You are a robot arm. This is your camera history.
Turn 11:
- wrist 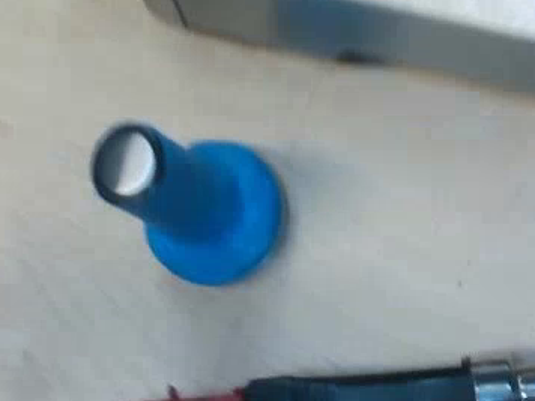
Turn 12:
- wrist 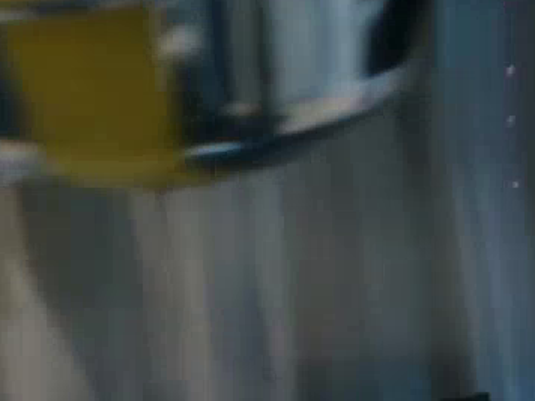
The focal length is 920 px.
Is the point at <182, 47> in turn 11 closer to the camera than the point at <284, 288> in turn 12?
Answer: nope
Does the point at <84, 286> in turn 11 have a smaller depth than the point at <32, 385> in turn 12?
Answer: nope
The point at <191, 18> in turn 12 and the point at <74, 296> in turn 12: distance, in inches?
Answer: approximately 4.5 in
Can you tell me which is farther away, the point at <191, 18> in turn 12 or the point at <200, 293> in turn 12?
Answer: the point at <200, 293> in turn 12
